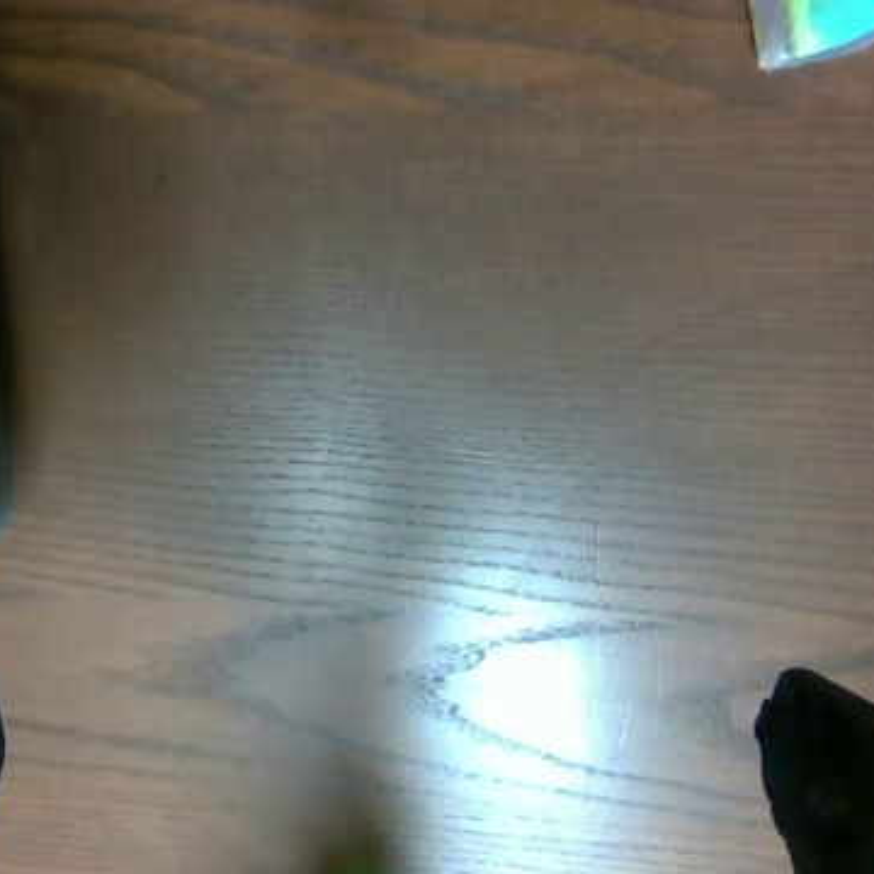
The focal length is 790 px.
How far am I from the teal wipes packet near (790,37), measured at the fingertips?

8.3 in

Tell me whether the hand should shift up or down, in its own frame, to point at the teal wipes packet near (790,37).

up

